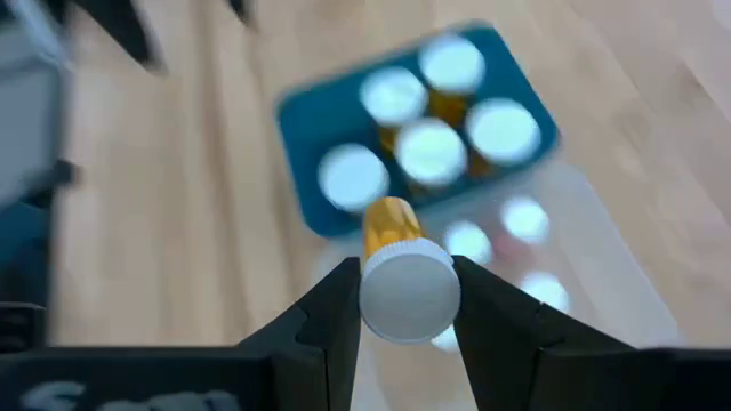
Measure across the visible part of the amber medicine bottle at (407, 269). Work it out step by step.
Physical span: about 2.3 cm
Edges: (361, 269), (454, 269)
Span in the image = 454 - 361 = 93 px
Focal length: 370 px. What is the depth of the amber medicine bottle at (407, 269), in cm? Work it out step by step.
Distance from the camera = focal length * physical span / span in the image = 370 * 2.3 / 93 = 9.2 cm
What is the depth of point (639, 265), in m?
0.27
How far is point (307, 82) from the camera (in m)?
0.38
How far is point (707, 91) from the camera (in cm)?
30.9
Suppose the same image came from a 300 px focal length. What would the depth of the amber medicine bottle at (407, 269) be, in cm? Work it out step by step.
Distance from the camera = focal length * physical span / span in the image = 300 * 2.3 / 93 = 7.4 cm
